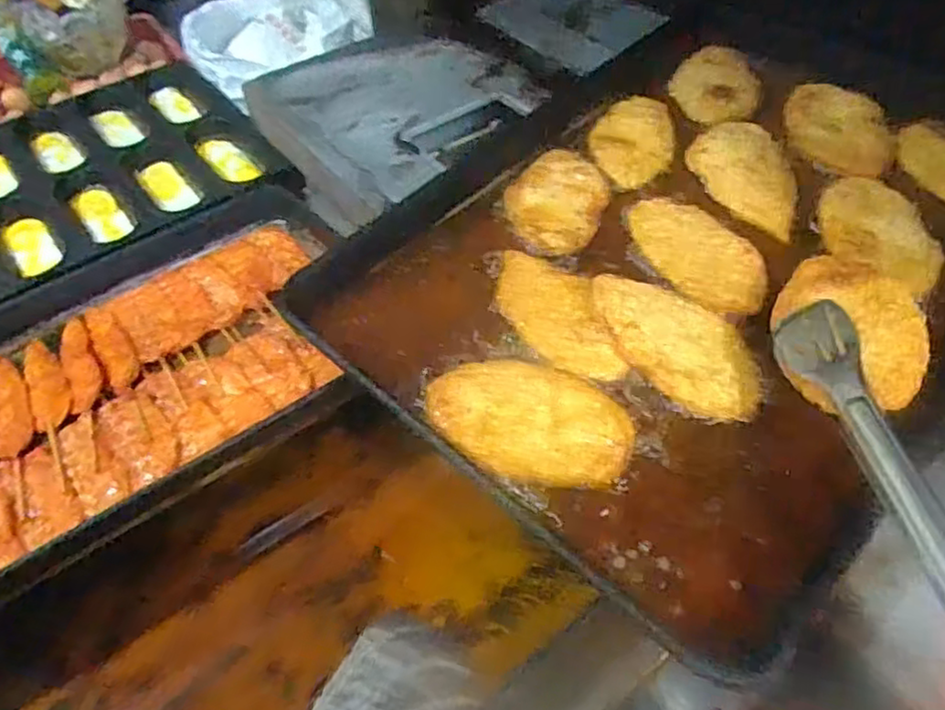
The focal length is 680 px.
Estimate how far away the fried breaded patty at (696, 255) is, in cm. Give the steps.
Endpoints: (627, 208), (764, 301)
True span ≈ 13.2 cm
Span in pixels = √((764 - 627)² + (301 - 208)²) = 166 px
Distance = focal length · true span / span in pixels = 680 · 13.2 / 166 = 54.1 cm
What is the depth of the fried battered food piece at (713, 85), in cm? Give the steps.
Endpoints: (666, 86), (761, 86)
True span ≈ 9.6 cm
Span in pixels = 761 - 666 = 95 px
Distance = focal length · true span / span in pixels = 680 · 9.6 / 95 = 68.7 cm
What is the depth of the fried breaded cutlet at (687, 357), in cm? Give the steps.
Endpoints: (592, 278), (759, 407)
True span ≈ 15.0 cm
Span in pixels = √((759 - 592)² + (407 - 278)²) = 211 px
Distance = focal length · true span / span in pixels = 680 · 15.0 / 211 = 48.3 cm
